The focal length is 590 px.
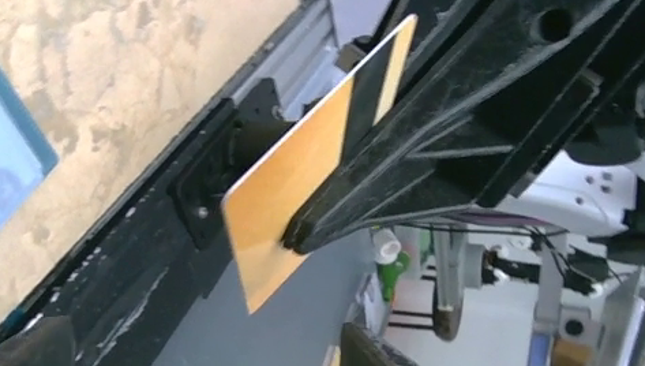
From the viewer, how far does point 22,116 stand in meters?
0.322

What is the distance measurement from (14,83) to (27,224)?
83mm

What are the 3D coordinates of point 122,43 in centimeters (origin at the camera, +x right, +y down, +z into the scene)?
(-14.3, -10.0, 41.0)

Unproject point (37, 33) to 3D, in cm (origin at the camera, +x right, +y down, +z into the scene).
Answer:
(-17.1, -9.0, 33.9)

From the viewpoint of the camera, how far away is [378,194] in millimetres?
162

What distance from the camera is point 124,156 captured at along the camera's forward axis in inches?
16.33

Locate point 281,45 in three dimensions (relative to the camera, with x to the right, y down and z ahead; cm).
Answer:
(-4.6, -14.5, 63.9)

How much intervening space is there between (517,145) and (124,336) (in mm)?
322

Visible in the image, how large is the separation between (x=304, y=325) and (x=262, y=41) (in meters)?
0.338

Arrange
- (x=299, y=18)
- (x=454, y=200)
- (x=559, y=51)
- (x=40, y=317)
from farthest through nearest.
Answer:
(x=299, y=18), (x=40, y=317), (x=454, y=200), (x=559, y=51)

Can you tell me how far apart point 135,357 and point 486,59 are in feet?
1.170

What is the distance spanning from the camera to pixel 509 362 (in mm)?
2908

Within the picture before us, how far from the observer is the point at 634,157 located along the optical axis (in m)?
0.293

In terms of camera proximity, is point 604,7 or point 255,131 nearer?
point 604,7

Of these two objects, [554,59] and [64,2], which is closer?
[554,59]

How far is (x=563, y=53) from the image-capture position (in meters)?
0.170

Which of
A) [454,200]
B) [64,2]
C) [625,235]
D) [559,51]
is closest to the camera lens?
[559,51]

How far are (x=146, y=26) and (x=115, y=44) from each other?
3.9 centimetres

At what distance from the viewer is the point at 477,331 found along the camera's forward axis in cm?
300.3

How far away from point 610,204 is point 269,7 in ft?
1.196

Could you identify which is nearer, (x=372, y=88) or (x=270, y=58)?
(x=372, y=88)

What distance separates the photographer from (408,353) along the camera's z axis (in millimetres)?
2822

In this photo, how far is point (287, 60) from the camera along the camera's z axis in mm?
655
